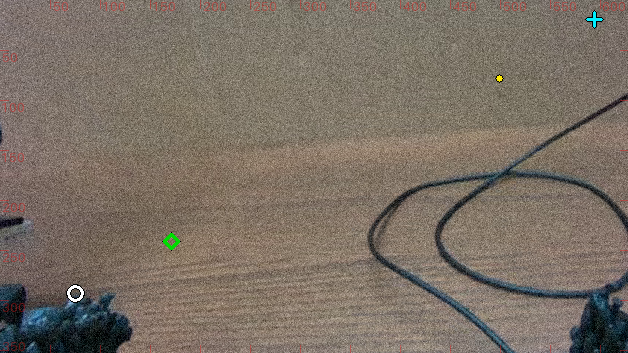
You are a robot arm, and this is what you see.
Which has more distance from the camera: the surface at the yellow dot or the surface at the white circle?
The surface at the yellow dot.
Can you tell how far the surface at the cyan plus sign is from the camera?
19.9 inches.
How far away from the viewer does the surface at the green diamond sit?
19.9 inches.
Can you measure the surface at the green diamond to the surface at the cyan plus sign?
20.6 inches.
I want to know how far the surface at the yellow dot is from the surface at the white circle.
20.1 inches.
